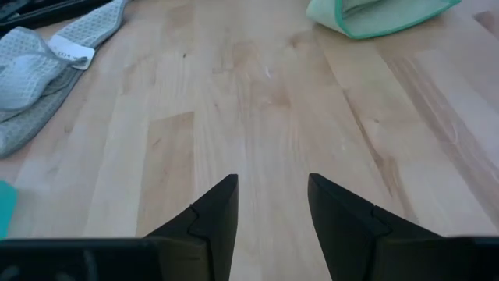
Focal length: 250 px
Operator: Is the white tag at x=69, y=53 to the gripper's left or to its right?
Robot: left
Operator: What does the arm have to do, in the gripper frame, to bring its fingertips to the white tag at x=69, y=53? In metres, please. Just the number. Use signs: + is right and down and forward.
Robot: -0.253, -0.053, 0.255
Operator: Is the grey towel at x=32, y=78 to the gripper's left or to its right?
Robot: left
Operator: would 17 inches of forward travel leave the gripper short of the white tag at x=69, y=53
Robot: no
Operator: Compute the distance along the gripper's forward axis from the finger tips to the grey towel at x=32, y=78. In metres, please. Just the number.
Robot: 0.204
